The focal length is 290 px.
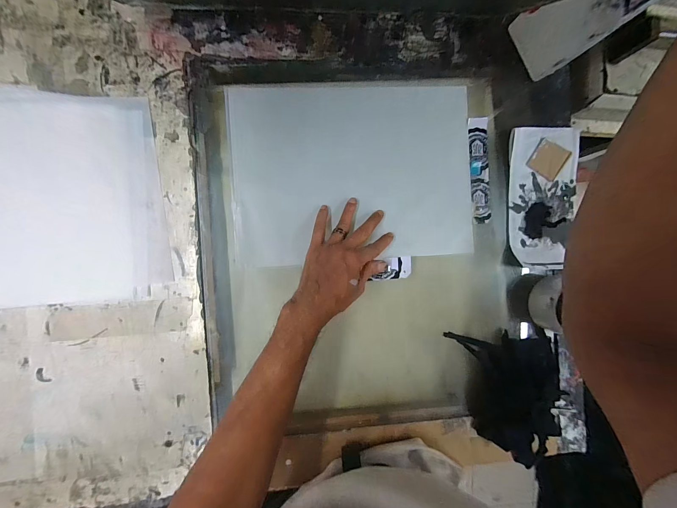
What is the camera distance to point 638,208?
13.2cm

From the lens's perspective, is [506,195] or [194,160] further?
[506,195]

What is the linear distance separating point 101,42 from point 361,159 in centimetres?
37.2

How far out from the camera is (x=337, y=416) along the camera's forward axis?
438mm

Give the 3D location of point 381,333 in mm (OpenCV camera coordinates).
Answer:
(71, 133, 485)

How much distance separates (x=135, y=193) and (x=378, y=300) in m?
0.39

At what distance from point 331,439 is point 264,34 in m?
0.58

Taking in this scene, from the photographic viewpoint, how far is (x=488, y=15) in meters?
0.41

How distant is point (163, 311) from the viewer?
0.40 m

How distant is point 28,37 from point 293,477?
680 mm

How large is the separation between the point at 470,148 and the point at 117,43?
1.664 ft

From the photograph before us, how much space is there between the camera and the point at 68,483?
1.283 feet

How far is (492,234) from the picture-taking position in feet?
1.54

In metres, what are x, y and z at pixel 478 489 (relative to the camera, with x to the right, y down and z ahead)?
(0.604, 1.016, 1.263)

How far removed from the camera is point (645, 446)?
0.491 ft

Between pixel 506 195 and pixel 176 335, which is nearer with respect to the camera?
pixel 176 335

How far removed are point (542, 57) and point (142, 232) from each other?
61.1cm

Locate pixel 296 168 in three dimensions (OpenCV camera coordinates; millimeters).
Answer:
(-59, -121, 413)

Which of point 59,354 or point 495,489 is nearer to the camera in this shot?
point 59,354

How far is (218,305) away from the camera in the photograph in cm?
41.3

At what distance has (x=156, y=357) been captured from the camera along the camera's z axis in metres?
0.40
